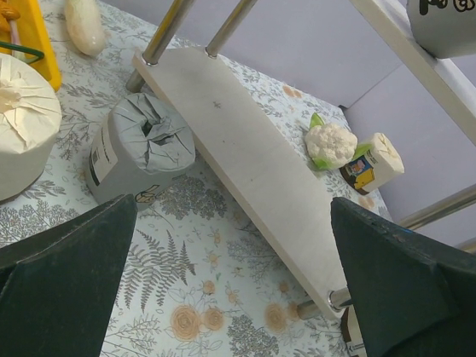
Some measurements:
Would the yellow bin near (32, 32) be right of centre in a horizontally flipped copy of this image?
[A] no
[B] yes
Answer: B
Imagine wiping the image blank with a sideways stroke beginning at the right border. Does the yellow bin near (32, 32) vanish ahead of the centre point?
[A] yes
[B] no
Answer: B
